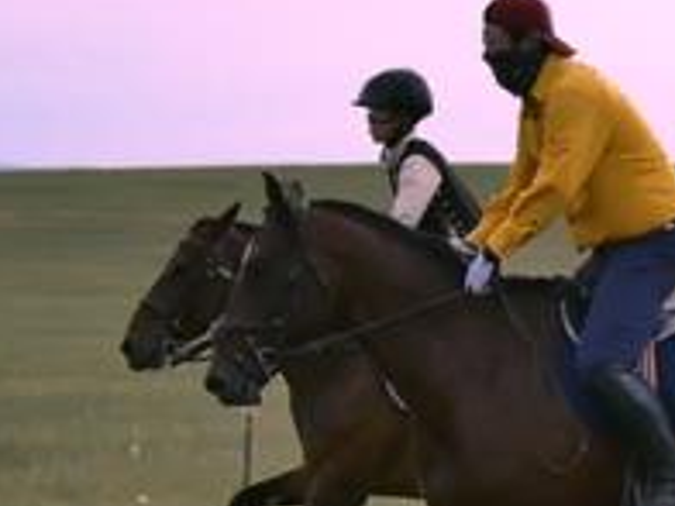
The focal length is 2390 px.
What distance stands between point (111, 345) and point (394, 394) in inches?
1057

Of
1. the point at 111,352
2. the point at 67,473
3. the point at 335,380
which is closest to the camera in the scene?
the point at 335,380

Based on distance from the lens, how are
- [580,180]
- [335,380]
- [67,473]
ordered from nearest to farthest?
[580,180] → [335,380] → [67,473]

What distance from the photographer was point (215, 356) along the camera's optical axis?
28.9ft

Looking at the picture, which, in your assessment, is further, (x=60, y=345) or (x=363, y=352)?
(x=60, y=345)

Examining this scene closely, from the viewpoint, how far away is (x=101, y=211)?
7804 centimetres

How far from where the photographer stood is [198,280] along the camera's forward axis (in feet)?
33.5

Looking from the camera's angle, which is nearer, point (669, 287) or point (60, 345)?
point (669, 287)

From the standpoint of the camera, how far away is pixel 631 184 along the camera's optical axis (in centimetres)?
845

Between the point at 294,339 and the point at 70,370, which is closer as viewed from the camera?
the point at 294,339

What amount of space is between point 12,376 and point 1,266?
30604 mm

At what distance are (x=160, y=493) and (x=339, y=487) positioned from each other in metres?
7.91

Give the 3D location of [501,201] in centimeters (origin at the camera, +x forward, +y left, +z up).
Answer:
(844, -58, 18)

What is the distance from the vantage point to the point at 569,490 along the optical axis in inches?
322

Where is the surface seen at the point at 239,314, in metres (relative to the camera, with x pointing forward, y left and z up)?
(8.71, 0.35, -0.23)

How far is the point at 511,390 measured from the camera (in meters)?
8.28

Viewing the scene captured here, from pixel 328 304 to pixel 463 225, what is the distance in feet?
5.43

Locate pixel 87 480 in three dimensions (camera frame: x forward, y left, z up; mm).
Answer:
(18298, 1892, -1728)

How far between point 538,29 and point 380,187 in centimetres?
6733

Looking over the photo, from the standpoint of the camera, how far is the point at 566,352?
836cm

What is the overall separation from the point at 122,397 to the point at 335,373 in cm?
1700

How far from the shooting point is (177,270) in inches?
401

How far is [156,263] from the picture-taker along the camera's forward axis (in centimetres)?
6009
